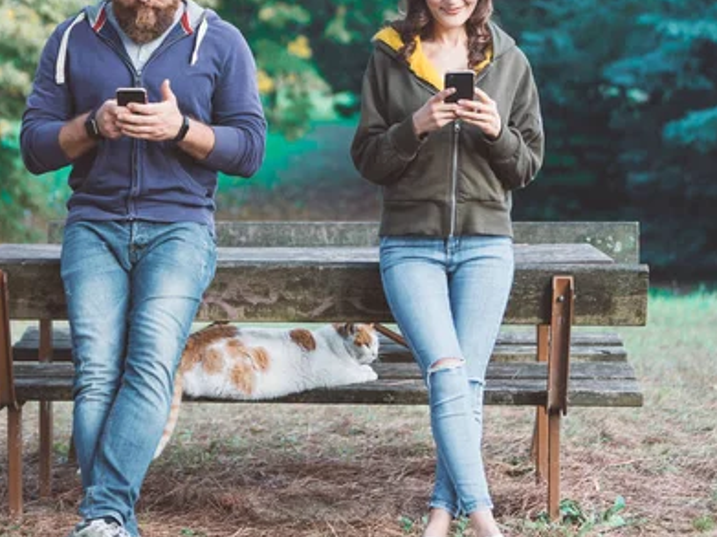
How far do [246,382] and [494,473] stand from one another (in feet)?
4.33

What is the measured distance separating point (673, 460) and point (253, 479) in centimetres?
166

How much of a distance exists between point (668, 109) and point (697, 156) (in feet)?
3.15

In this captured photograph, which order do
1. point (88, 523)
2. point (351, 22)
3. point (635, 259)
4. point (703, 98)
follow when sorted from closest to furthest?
point (88, 523) → point (635, 259) → point (703, 98) → point (351, 22)

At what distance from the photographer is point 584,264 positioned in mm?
4194

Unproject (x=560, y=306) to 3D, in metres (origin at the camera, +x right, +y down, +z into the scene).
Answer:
(0.62, 0.12, 4.12)

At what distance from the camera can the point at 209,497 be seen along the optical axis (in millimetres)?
4731

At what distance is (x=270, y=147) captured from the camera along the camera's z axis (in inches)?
1271

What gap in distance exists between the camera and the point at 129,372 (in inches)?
155

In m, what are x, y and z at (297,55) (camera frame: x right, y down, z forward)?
(-0.93, -3.26, 20.13)

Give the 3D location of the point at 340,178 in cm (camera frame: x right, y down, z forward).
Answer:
(-40, -195, 2854)

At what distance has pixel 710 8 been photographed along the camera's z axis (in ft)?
57.1

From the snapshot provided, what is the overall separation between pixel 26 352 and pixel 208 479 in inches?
33.5

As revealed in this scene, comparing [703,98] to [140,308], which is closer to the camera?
[140,308]

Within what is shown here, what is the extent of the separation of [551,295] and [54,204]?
18791 millimetres

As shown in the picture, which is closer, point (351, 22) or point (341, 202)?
point (351, 22)

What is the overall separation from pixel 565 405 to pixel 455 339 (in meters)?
0.48

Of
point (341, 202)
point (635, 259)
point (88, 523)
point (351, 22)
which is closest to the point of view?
point (88, 523)

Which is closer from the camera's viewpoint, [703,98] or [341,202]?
[703,98]

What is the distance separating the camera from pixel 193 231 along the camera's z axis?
4.13 meters

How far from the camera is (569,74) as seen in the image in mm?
20294

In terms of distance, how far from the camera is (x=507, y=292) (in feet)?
13.6

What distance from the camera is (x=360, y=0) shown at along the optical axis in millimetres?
21598
